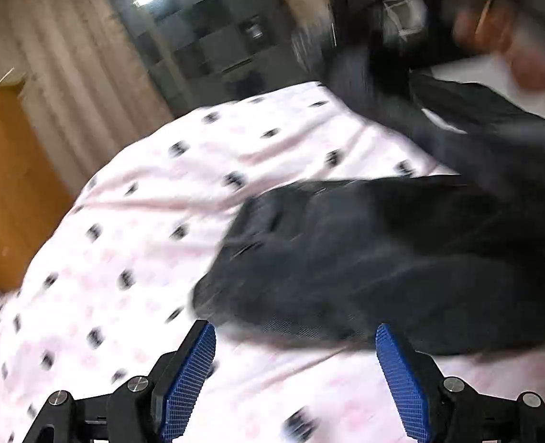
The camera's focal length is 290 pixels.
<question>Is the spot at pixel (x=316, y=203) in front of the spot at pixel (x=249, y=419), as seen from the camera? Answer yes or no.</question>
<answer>no</answer>
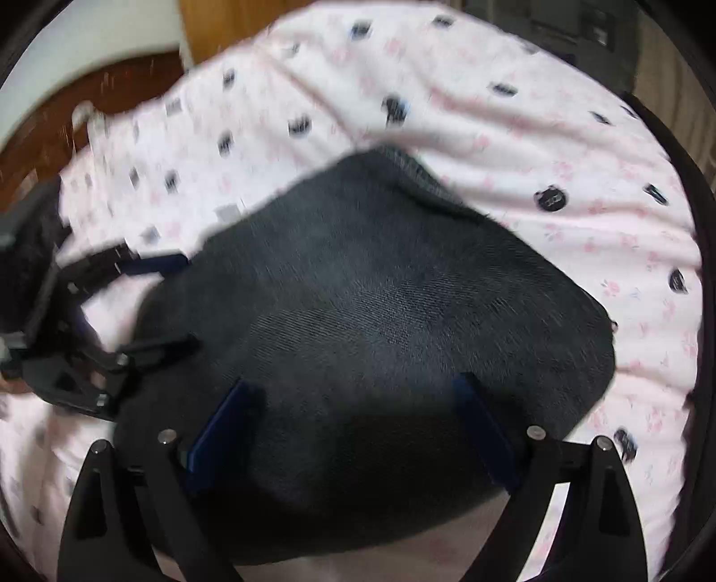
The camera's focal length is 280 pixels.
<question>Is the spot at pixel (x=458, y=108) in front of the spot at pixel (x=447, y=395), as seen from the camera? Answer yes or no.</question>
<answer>no</answer>
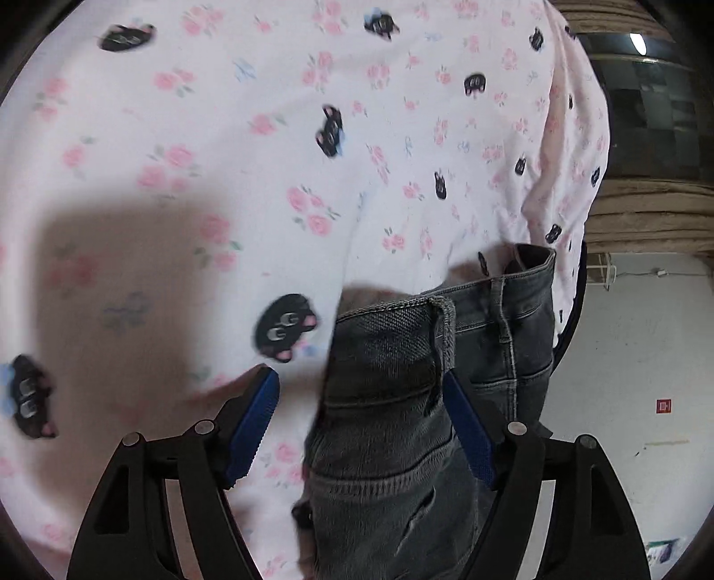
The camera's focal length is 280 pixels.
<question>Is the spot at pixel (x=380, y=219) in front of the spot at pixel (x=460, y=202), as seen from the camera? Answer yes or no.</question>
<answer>yes</answer>
